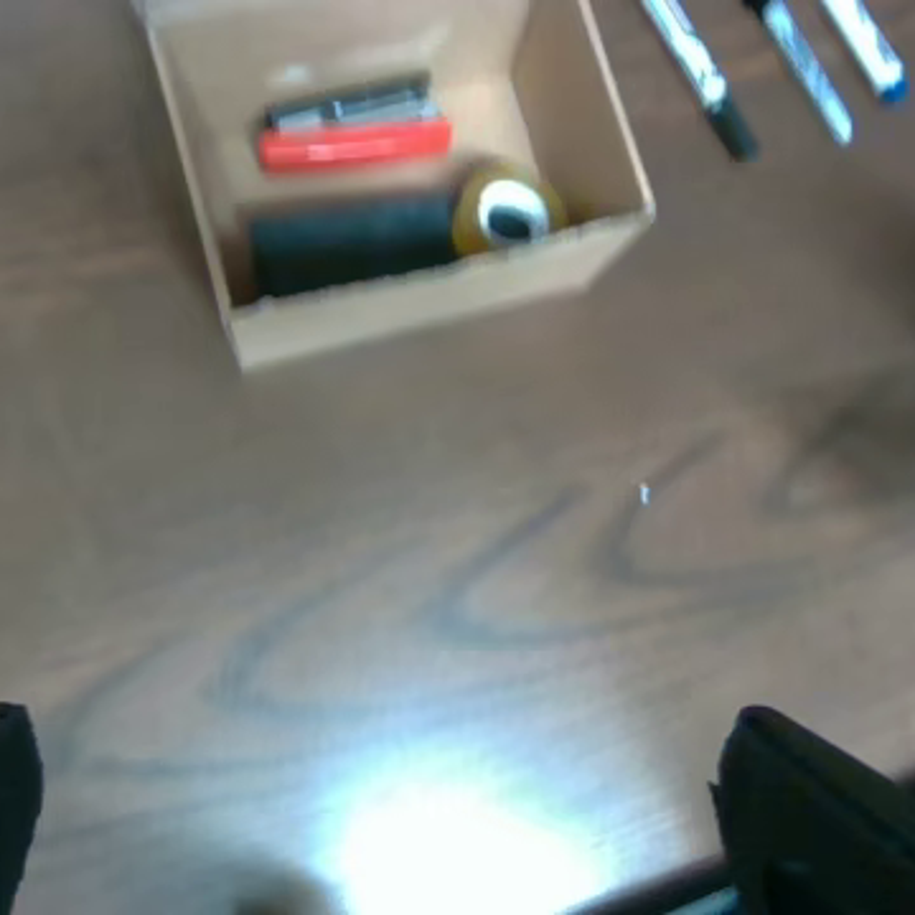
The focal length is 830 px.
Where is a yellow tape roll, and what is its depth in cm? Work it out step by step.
Position in the image: (509, 207)
Endpoints: (456, 216), (555, 194)
Size in the image = √((555 − 456)² + (216 − 194)²) = 101 px
Real size ≈ 5.2 cm
Distance from the camera = focal length × real size / size in the image = 830 × 5.2 / 101 = 42.7 cm
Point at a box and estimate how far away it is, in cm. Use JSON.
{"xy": [509, 52], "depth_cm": 44.2}
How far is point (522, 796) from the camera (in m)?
0.416
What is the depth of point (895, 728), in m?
0.432
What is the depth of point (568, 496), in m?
0.436
